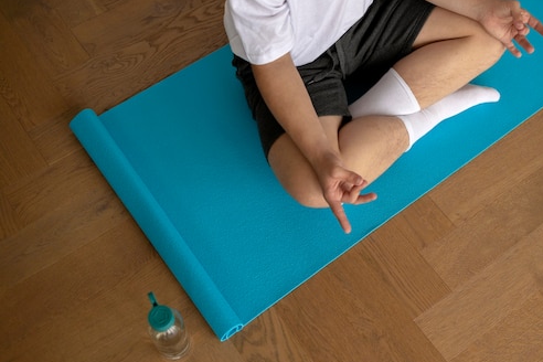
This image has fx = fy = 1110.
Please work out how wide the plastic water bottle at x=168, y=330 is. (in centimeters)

7.3 centimeters

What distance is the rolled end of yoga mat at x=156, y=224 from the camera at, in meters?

2.411 meters

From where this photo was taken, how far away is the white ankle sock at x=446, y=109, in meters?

2.539 meters

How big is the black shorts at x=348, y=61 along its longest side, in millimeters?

466 millimeters

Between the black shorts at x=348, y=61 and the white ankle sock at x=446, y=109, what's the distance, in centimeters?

25.8 centimeters

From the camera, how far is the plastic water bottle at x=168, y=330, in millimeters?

2285 millimeters

